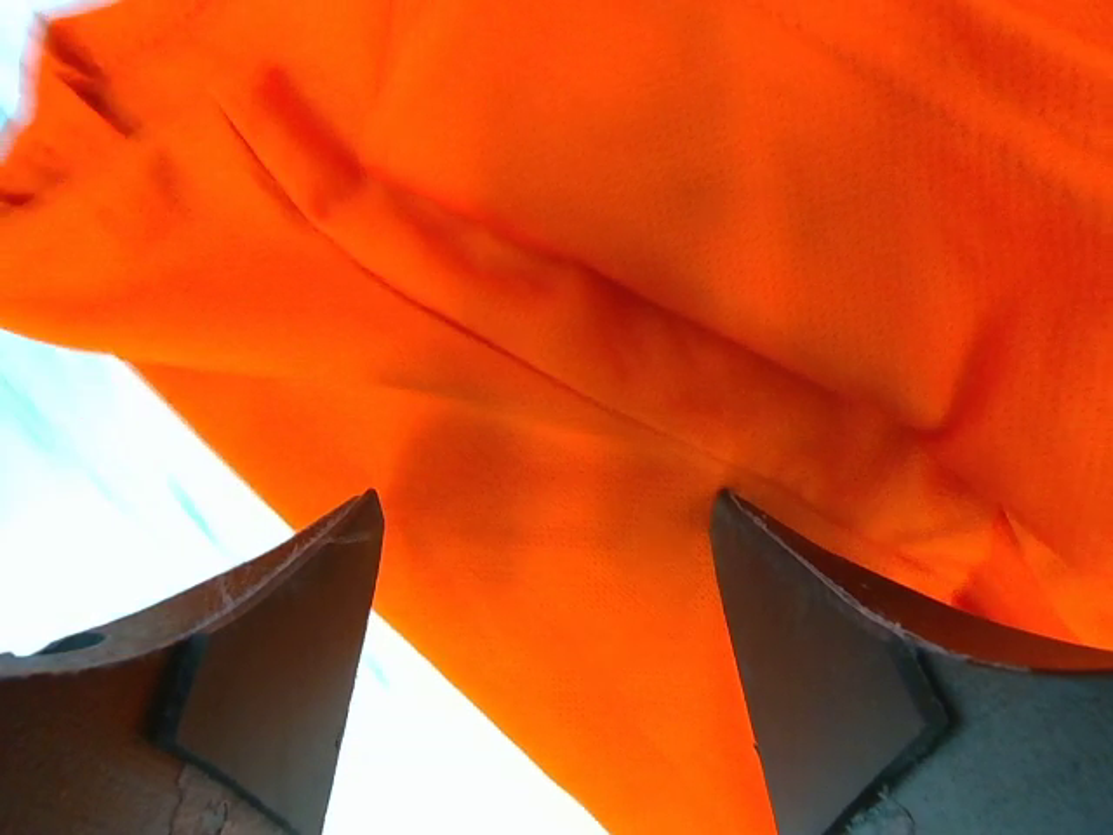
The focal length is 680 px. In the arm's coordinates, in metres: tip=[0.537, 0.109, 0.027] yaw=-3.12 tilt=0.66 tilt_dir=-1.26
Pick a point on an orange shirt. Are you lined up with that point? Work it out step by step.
Orange shirt: at (546, 273)
Where the gripper would land if lowered straight down: (545, 512)
Offset right in the image ≈ 0.000 m
Offset up in the image ≈ 0.052 m
Image right, in the arm's axes = (cos(yaw), sin(yaw)) = (cos(-3.12), sin(-3.12)) = (-1.000, -0.022)
Image up, in the arm's axes = (-sin(yaw), cos(yaw)) = (0.022, -1.000)
Move = offset right × image right + offset up × image up = 0.000 × (-1.000, -0.022) + 0.052 × (0.022, -1.000) = (0.001, -0.052) m
New position = tip + move = (0.537, 0.109) + (0.001, -0.052) = (0.538, 0.057) m
Distance to move = √(0.001² + (-0.052)²) = 0.052 m
Lined up (within 0.02 m)? 0.052 ≥ 0.02, so no
